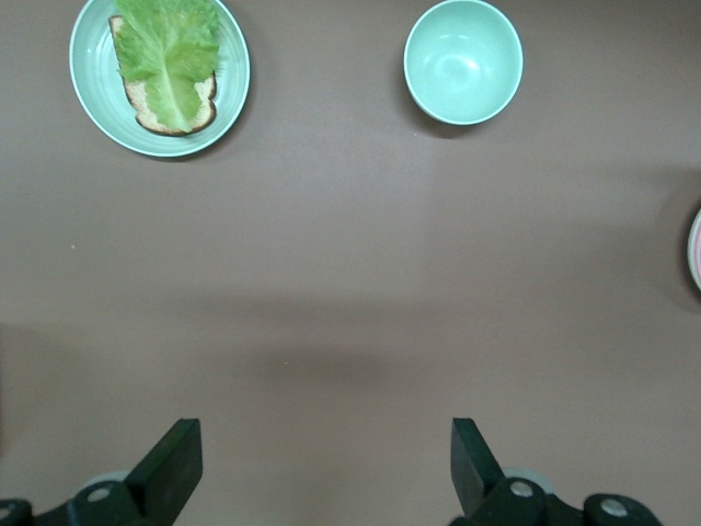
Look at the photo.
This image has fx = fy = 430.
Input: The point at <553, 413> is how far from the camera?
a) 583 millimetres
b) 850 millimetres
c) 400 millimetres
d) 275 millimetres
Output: a
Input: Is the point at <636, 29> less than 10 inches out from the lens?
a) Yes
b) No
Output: b
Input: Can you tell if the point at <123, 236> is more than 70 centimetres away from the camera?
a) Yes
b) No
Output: b
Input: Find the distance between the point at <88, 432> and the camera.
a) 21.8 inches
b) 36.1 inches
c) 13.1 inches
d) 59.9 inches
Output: a
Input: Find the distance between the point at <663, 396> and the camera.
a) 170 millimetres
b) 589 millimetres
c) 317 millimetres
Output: b
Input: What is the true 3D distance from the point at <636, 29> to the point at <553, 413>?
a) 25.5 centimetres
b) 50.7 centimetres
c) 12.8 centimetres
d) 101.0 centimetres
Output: b
